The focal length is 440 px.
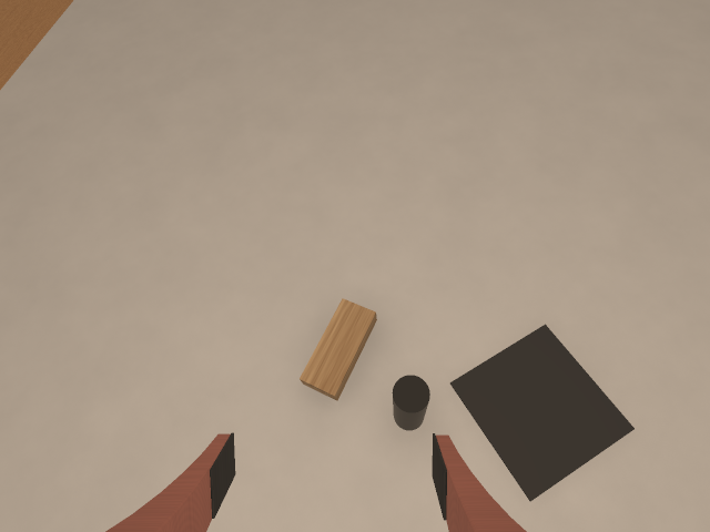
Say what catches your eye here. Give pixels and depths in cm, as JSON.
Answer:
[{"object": "block", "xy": [338, 349], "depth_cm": 38.2}, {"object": "cylinder", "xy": [409, 401], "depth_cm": 29.8}, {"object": "tile", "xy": [540, 410], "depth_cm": 36.0}]

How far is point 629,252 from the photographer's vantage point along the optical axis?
42.4cm

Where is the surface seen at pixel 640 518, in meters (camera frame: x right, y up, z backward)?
(0.210, -0.185, -0.321)

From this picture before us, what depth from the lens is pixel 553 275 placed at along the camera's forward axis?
42.0 centimetres

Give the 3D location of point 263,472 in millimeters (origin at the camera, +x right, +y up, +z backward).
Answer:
(-75, -169, -358)

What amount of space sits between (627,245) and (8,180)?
71.4 cm

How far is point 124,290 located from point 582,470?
0.450m

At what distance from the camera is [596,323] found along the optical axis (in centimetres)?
39.4

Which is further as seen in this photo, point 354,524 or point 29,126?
point 29,126

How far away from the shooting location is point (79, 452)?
37.8 cm

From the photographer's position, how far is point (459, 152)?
50.3 cm

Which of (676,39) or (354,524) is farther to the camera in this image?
(676,39)

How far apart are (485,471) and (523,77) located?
1.530 feet

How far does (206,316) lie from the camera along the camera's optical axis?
0.430 m

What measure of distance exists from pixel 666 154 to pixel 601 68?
0.490 ft

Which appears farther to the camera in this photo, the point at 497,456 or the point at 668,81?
the point at 668,81

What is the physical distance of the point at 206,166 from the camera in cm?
52.7

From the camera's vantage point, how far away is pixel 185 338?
0.421m
